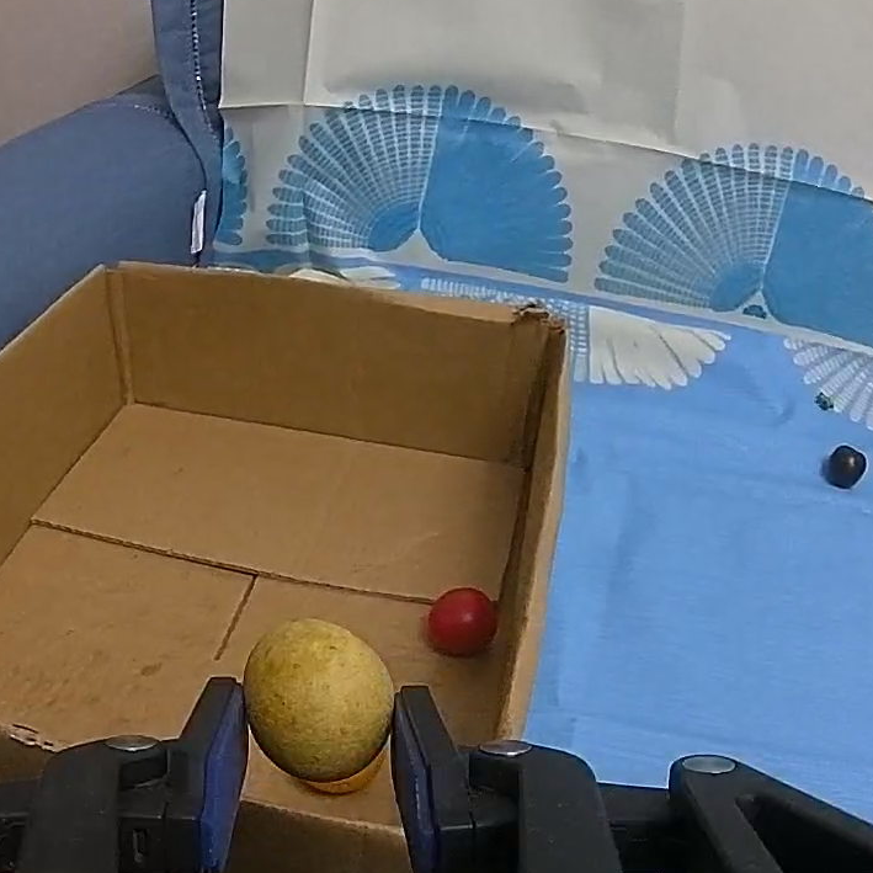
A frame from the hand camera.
How wide is the pale yellow fruit near (313, 680) where the fingers would close on it? Answer in a sentence. Answer: A grasp on the pale yellow fruit near (313, 680) requires a jaw opening of about 21 millimetres.
how far apart the box near (190, 463) and the red fruit near (463, 613)
Answer in a sentence. Answer: The segment joining the box near (190, 463) and the red fruit near (463, 613) has a length of 206 millimetres.
Figure out whether the red fruit near (463, 613) or the pale yellow fruit near (313, 680) is nearer the camera. Answer in a sentence. Answer: In the depth comparison of the pale yellow fruit near (313, 680) and the red fruit near (463, 613), the closer one is the pale yellow fruit.
